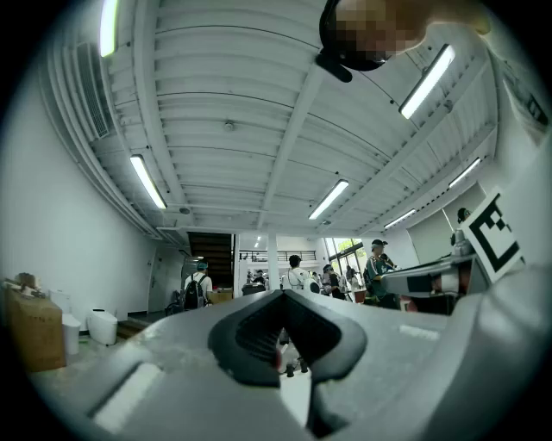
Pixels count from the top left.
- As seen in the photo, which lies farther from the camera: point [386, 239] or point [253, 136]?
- Given point [386, 239] and point [253, 136], the farther one from the lens is point [386, 239].
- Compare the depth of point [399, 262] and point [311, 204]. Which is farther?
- Looking at point [399, 262] and point [311, 204], the one further back is point [399, 262].
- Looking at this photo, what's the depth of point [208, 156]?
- The camera sees point [208, 156] at a depth of 1.56m.
